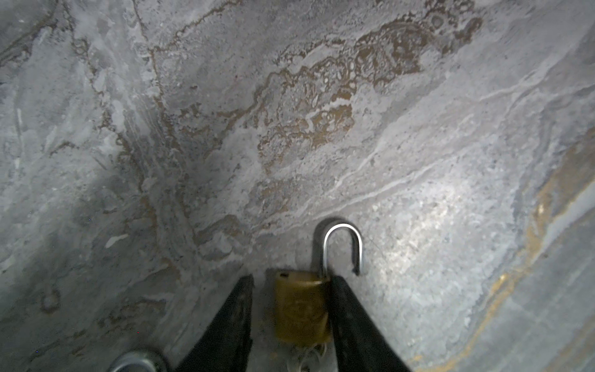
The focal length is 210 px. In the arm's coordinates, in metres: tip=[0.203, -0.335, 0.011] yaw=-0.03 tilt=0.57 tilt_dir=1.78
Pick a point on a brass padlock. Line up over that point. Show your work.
Brass padlock: pixel (301, 309)
Spot straight below the gripper: (290, 294)
Offset right in the image ≈ 0.005 m
Offset up in the image ≈ -0.005 m
Image right, in the arm's axes = (cos(yaw), sin(yaw)) = (cos(-0.03), sin(-0.03)) = (1.000, -0.030)
Image up, in the arm's axes = (-sin(yaw), cos(yaw)) = (0.030, 1.000)
Move = offset right × image right + offset up × image up = 0.005 × (1.000, -0.030) + (-0.005) × (0.030, 1.000) = (0.005, -0.005) m
New position = tip + move = (0.203, -0.335) + (0.005, -0.005) = (0.208, -0.340) m
Length of the move = √(0.005² + (-0.005)²) = 0.007 m
Lined up to begin with (within 0.02 m)? 0.007 < 0.02, so yes
